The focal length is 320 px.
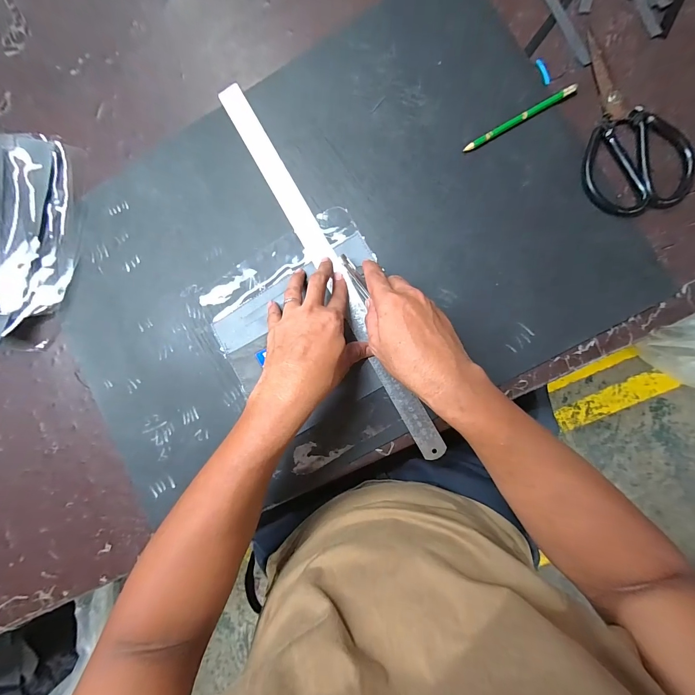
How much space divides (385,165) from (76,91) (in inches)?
17.76

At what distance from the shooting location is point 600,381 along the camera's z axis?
1073mm

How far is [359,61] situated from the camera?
40.1 cm

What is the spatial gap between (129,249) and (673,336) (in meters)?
1.302

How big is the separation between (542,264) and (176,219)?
45.1cm

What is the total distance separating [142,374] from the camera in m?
0.419

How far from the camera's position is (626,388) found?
106.5 cm

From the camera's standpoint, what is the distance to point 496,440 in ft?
0.889

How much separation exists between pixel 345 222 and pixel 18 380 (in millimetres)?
496

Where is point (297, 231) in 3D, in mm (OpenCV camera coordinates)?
(-62, -144, 399)

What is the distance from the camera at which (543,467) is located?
265 mm

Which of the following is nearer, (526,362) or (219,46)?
(526,362)

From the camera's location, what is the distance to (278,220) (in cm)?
40.3

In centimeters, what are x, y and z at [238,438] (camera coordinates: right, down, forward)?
(-9.6, 7.9, 28.1)

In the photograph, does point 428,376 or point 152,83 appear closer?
point 428,376

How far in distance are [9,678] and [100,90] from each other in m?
1.293

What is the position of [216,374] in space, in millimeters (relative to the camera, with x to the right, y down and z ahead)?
(-166, 34, 406)

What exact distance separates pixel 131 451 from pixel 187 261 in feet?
0.848

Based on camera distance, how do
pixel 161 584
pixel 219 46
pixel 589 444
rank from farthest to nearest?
1. pixel 589 444
2. pixel 219 46
3. pixel 161 584

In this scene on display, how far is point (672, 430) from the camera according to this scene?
1.048 meters

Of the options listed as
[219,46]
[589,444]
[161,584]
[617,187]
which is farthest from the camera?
[589,444]

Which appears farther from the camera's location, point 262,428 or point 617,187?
point 617,187

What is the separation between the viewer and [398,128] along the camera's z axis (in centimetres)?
38.6
